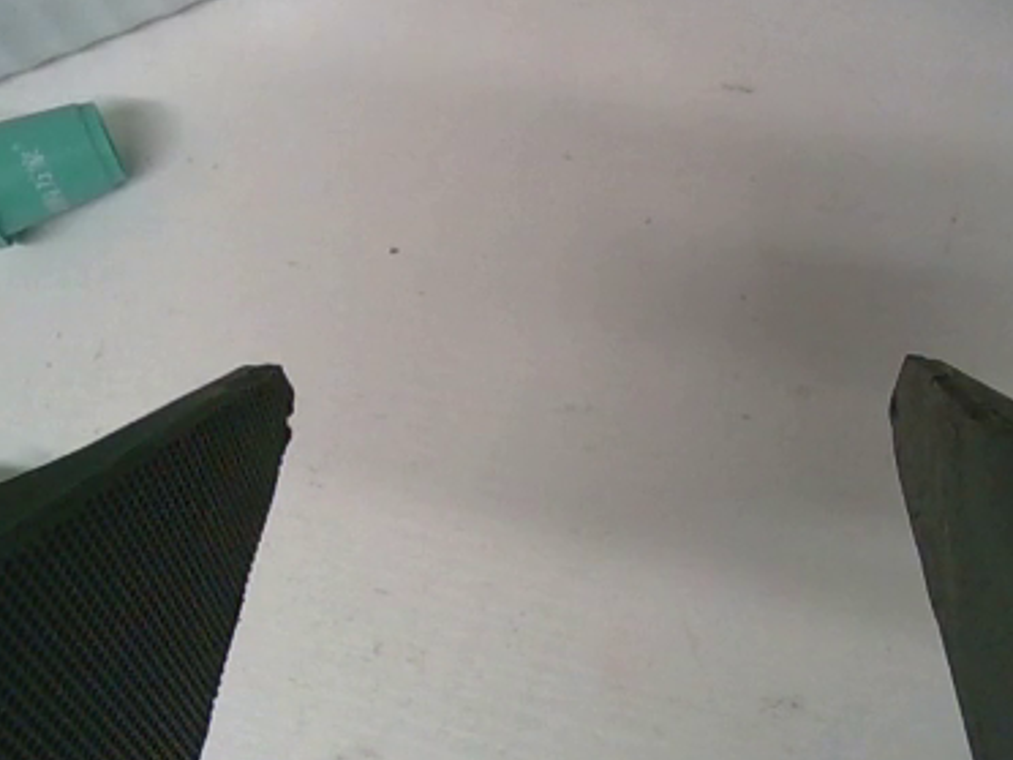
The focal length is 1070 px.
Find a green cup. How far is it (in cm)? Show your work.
Position in the image: (12, 175)
Edge pixels: (4, 121), (51, 216)
Span in pixels = sqrt((51 - 4)^2 + (216 - 121)^2) = 106 px
Real span: about 2.8 cm
Distance from the camera = focal length * real span / span in pixels = 1070 * 2.8 / 106 = 28.3 cm
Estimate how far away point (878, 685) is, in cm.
23.8
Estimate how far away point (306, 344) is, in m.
0.28
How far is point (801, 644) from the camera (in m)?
0.24
